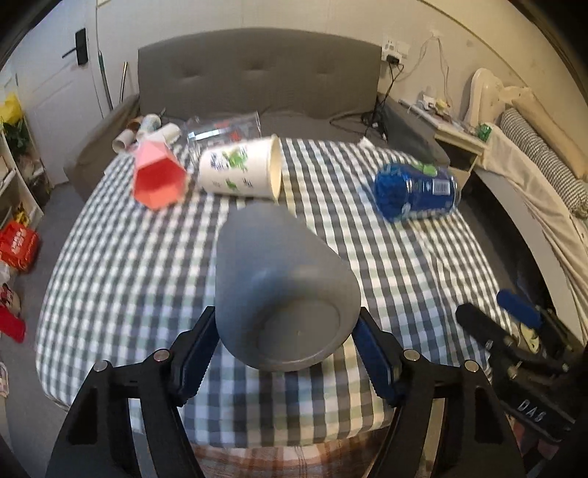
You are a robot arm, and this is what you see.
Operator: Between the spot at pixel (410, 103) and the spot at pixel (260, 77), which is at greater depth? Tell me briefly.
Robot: The spot at pixel (410, 103) is the farther one.
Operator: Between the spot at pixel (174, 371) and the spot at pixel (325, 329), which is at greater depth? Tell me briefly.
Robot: The spot at pixel (325, 329) is the farther one.
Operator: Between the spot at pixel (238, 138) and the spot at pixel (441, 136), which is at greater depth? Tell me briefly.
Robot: The spot at pixel (441, 136) is the farther one.
